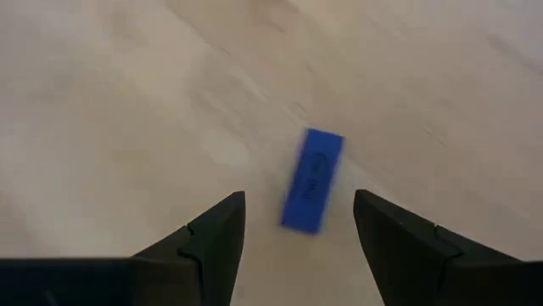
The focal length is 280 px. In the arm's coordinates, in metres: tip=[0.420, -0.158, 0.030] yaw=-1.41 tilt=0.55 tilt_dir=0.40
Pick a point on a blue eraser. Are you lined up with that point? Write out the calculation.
Blue eraser: at (311, 179)
Spot straight below the gripper: (301, 201)
Error right in the image: about 0.006 m
Error up in the image: about 0.010 m
Image right, in the arm's axes = (cos(yaw), sin(yaw)) = (cos(-1.41), sin(-1.41)) = (0.160, -0.987)
Image up, in the arm's axes = (-sin(yaw), cos(yaw)) = (0.987, 0.160)
Move = error right * image right + error up * image up = 0.006 * (0.160, -0.987) + 0.010 * (0.987, 0.160) = (0.011, -0.004) m
New position = tip + move = (0.420, -0.158) + (0.011, -0.004) = (0.431, -0.162) m
Length of the move = sqrt(0.011^2 + (-0.004)^2) = 0.012 m
Lined up (within 0.02 m)? 0.012 < 0.02, so yes
